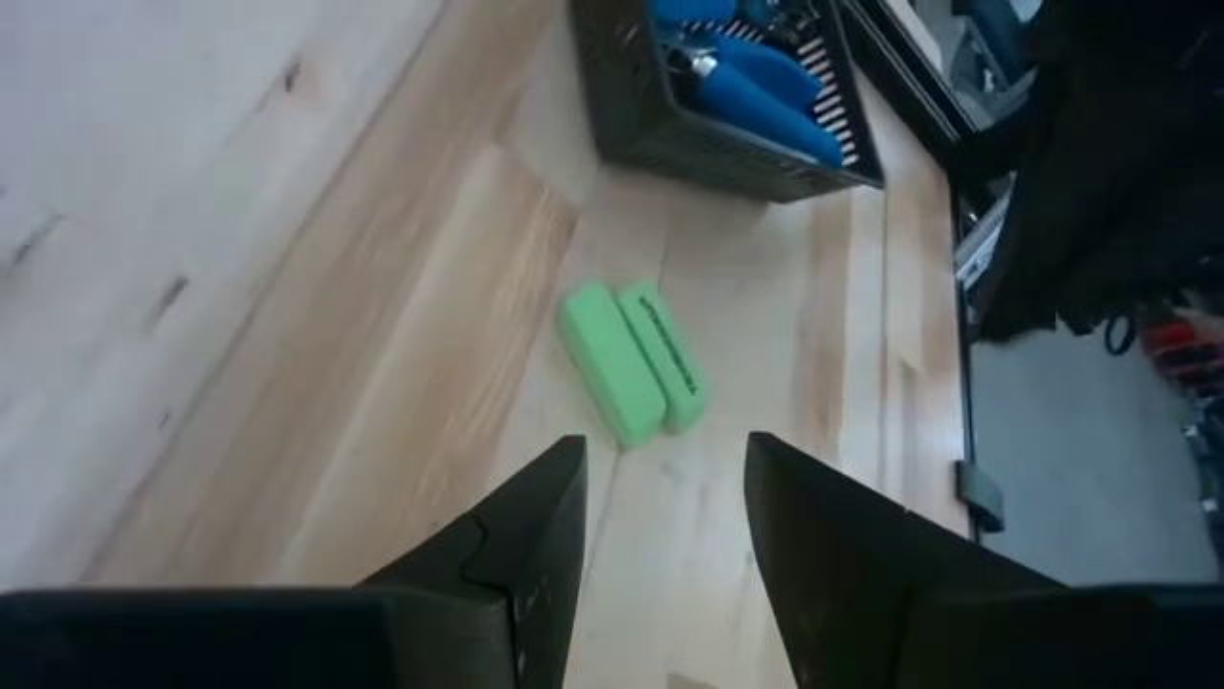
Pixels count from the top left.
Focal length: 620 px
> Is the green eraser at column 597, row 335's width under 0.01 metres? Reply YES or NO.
NO
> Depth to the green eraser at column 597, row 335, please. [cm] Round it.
roughly 22 centimetres
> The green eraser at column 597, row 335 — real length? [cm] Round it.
roughly 6 centimetres
